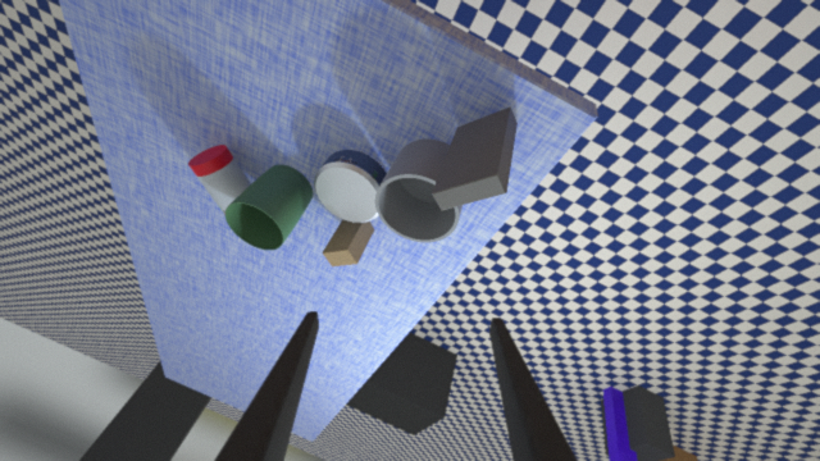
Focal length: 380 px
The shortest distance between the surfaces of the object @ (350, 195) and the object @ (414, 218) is 7 mm.
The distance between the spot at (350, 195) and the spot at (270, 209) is 88 mm.
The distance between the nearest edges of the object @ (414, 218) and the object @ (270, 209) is 117 mm.
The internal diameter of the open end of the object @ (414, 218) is 78 mm.
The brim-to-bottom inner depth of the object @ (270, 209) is 80 mm.
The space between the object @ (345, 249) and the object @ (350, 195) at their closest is 14 mm.
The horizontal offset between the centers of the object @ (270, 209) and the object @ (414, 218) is 196 mm.
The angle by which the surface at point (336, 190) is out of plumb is 90 deg.
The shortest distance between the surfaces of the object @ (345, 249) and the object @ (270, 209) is 44 mm.
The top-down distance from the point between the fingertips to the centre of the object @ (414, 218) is 119 mm.
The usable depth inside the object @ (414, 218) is 63 mm.
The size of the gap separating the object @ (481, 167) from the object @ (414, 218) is 12 mm.
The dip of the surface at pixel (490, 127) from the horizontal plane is 90 deg.
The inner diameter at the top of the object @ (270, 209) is 71 mm.
